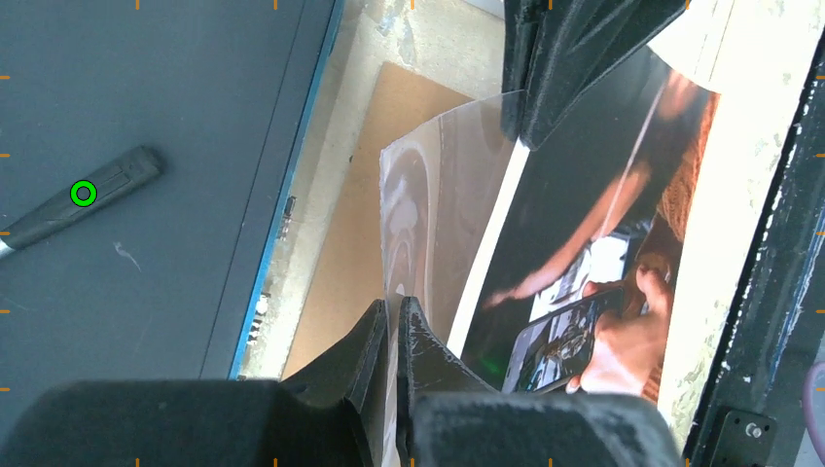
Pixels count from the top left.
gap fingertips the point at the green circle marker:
18.4 centimetres.
